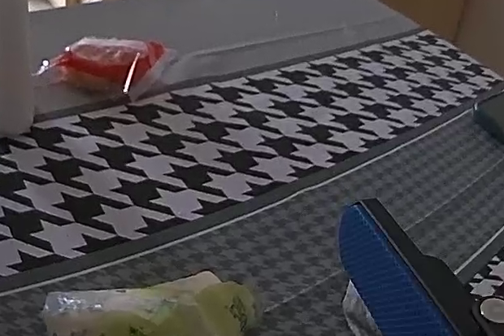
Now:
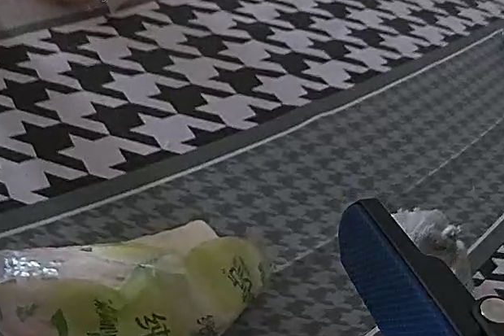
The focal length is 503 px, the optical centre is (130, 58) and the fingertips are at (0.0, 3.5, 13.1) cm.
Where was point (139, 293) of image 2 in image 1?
[164, 321]
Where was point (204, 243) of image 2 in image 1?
[211, 286]
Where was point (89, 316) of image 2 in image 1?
out of view
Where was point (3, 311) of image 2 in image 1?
out of view
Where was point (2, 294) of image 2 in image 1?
[58, 323]
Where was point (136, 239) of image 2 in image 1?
[158, 285]
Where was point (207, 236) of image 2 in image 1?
[213, 281]
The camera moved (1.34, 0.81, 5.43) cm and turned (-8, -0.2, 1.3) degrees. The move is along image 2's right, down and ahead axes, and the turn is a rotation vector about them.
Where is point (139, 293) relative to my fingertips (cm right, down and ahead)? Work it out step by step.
Same point in image 1: (164, 321)
Lens distortion: too large to triangulate
Estimated depth ≈ 13.8 cm
Right of the camera ≈ 0.3 cm
Down from the camera ≈ 7.0 cm
From the fingertips = (right, down, depth) - fingertips = (0.3, 7.0, 13.8) - (0.0, 3.5, 13.1) = (0.3, 3.5, 0.7) cm
Between the fingers? no
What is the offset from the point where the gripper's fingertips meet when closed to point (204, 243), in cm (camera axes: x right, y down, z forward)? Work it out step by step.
Same point in image 1: (211, 286)
Lens distortion: too large to triangulate
Estimated depth ≈ 15.5 cm
Right of the camera ≈ 2.4 cm
Down from the camera ≈ 6.0 cm
From the fingertips = (right, down, depth) - fingertips = (2.4, 6.0, 15.5) - (0.0, 3.5, 13.1) = (2.4, 2.5, 2.4) cm
Between the fingers? no
